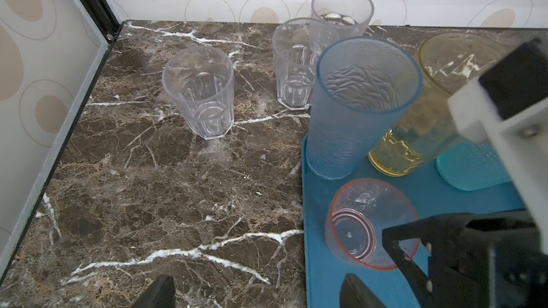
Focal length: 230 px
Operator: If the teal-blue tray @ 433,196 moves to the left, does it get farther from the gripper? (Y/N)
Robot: N.
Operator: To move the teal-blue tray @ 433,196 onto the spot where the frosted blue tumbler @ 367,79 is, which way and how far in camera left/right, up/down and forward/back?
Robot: Left 11.2 cm, then up 11.5 cm, then back 6.4 cm.
